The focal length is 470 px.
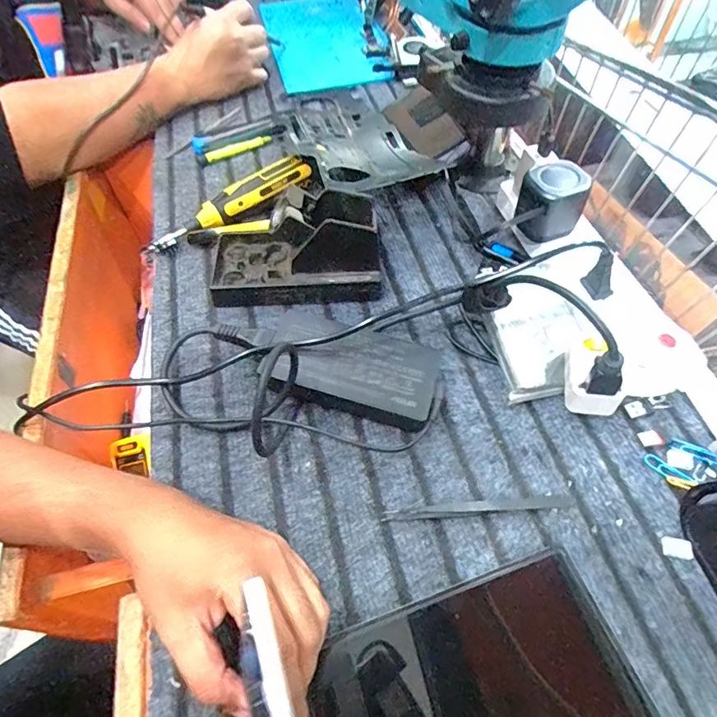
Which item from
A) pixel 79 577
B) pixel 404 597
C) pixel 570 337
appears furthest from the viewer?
pixel 570 337

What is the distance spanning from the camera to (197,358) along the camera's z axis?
0.417 metres

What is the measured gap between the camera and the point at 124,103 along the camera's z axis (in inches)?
22.95

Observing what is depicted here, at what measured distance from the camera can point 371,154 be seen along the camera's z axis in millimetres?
545

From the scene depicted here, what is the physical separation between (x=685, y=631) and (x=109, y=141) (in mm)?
745

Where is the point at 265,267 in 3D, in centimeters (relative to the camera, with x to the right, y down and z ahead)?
(-9.1, -9.0, 46.0)

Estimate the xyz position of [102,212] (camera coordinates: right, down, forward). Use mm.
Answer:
(-332, -189, 605)

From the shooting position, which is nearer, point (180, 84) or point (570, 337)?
point (570, 337)

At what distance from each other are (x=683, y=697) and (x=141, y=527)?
1.083 ft

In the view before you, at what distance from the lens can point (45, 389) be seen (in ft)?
1.319

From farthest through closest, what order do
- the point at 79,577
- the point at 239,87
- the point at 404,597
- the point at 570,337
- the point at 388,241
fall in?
the point at 239,87
the point at 388,241
the point at 570,337
the point at 79,577
the point at 404,597

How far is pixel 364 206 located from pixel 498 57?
0.152m

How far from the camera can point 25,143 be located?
56.2 cm

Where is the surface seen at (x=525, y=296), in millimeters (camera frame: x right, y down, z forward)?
(145, -54, 405)

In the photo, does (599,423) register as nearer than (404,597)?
No

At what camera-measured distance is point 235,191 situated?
0.499 metres

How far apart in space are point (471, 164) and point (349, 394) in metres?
0.333

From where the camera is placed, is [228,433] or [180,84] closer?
[228,433]

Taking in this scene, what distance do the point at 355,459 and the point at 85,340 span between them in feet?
1.105

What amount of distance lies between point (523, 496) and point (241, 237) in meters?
0.357

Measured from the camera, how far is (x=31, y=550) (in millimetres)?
333

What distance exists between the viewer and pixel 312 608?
261mm

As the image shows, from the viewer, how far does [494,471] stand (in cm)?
34.8
